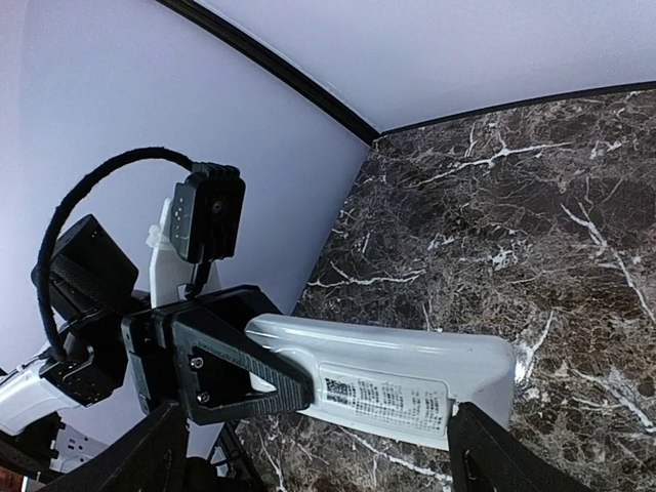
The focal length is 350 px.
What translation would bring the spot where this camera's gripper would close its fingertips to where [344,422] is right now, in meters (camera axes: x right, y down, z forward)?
(0.011, 0.026, 0.049)

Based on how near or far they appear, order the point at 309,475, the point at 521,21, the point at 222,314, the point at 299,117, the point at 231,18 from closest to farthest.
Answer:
the point at 222,314 → the point at 521,21 → the point at 309,475 → the point at 231,18 → the point at 299,117

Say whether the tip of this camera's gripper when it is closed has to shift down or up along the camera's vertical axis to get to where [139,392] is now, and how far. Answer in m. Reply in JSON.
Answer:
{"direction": "down", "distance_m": 0.033}

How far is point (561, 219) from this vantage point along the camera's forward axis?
32.0cm

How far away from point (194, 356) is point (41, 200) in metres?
0.556

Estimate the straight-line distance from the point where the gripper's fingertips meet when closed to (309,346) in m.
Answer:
0.058

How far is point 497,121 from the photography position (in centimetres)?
46.0

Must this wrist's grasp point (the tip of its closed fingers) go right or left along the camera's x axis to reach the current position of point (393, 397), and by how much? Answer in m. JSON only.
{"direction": "right", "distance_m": 0.028}

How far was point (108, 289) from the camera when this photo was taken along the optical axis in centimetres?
22.0

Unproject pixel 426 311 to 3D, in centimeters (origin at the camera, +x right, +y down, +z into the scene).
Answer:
(13.8, 8.1, 42.7)

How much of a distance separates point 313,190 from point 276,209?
0.095 metres

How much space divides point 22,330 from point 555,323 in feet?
2.672

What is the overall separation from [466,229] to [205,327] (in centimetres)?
36.9

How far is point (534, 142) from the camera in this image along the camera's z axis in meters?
0.390

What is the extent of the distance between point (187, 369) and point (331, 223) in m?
0.625

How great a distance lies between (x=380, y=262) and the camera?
54.5cm

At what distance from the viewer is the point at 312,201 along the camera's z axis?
0.750 meters

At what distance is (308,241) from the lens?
0.754m

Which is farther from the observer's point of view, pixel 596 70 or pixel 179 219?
pixel 596 70

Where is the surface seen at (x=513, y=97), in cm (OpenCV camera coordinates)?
(30.4, -23.3, 45.8)

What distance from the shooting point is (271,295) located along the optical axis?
2.392 ft

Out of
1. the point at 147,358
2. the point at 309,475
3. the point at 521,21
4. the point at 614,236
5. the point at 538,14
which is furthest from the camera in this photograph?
the point at 309,475

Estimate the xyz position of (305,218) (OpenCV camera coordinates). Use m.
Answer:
(-0.026, -0.060, 0.747)

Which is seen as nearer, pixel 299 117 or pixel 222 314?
pixel 222 314

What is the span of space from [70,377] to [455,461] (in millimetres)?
295

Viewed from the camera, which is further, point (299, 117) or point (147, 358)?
point (299, 117)

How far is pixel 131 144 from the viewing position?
0.566m
